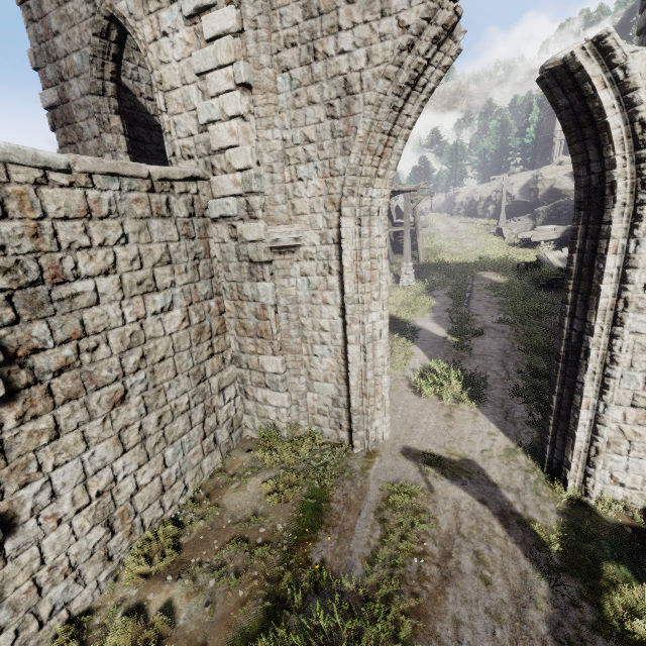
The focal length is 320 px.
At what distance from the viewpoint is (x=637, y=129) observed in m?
3.99

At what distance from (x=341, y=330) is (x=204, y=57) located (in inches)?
219

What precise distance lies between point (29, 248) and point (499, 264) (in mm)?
20406

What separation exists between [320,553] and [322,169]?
21.6ft

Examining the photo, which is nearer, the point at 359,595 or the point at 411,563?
the point at 359,595

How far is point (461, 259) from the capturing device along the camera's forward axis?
21.2 metres

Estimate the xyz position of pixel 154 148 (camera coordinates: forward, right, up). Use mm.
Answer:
(10148, -5280, 5471)

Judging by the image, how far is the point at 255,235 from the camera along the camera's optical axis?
6344 millimetres

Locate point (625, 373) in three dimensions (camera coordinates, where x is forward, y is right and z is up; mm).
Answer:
(4938, 4621, -779)

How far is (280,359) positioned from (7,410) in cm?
425

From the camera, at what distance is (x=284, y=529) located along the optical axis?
582 cm

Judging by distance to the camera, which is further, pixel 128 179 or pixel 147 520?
pixel 147 520

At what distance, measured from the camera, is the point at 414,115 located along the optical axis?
527 centimetres

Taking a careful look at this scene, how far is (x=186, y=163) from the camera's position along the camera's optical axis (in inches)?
261

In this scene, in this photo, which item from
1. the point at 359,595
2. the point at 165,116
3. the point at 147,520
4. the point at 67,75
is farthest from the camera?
the point at 67,75

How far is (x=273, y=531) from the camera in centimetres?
582

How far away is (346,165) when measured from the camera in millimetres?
5707

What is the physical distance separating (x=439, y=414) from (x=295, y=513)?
13.4 ft

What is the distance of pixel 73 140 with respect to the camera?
25.9ft

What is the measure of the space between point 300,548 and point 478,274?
16.7 metres

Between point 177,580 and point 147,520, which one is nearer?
point 177,580

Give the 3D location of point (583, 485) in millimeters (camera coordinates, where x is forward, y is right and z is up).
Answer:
(5496, 4440, -2757)

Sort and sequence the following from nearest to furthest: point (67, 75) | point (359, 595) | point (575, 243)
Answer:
1. point (359, 595)
2. point (575, 243)
3. point (67, 75)
